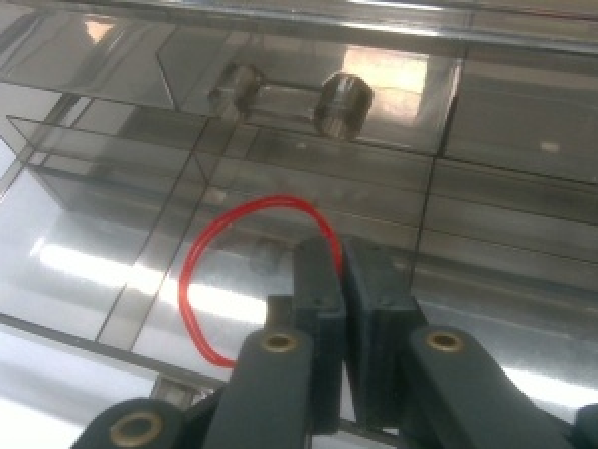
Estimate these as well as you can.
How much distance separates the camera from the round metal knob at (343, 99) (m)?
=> Approx. 0.095 meters
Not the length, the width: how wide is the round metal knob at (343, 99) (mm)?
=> Approx. 11 millimeters
